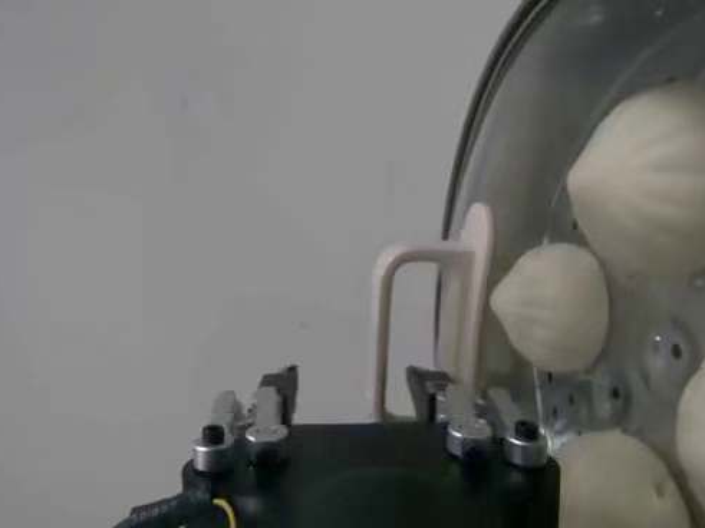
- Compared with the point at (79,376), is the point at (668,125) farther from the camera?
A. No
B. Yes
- A. No
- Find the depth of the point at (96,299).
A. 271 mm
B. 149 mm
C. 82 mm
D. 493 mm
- D. 493 mm
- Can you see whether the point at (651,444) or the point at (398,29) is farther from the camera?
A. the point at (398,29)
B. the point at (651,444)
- A. the point at (398,29)
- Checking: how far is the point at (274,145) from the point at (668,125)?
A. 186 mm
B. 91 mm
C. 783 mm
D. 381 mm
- D. 381 mm
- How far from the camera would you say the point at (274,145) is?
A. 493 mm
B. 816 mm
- A. 493 mm
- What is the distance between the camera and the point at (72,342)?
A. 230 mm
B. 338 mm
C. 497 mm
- C. 497 mm
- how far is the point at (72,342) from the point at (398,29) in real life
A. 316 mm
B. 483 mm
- B. 483 mm
